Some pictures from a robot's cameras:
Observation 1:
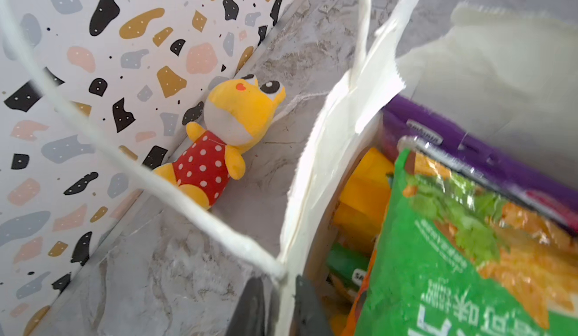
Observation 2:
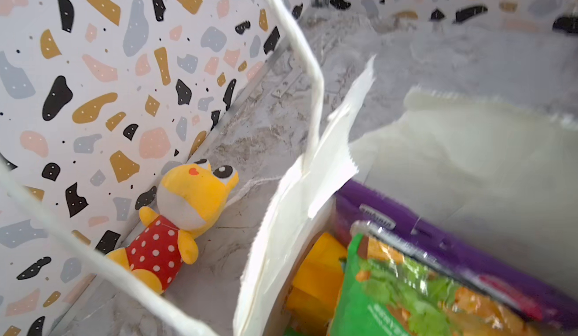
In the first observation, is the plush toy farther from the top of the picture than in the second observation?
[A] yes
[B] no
[B]
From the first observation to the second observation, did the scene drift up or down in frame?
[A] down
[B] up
[A]
